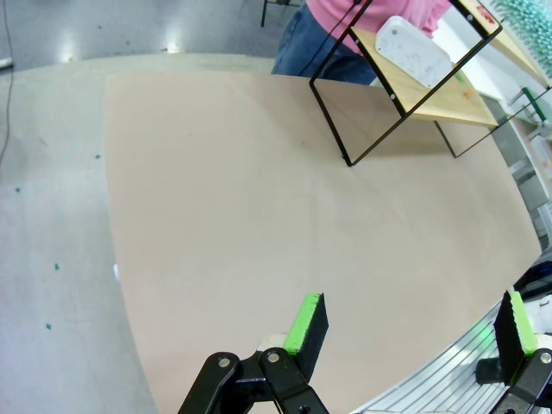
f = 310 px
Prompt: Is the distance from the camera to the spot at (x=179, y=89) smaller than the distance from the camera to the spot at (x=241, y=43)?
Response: yep

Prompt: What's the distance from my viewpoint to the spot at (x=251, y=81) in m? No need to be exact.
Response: 0.56

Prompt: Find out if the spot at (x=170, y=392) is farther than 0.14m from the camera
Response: yep

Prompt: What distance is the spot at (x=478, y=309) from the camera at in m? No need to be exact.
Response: 0.61

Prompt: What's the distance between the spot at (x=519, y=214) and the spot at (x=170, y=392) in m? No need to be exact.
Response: 1.10

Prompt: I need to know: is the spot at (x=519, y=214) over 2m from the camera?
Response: nope

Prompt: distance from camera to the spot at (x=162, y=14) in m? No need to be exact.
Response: 1.54

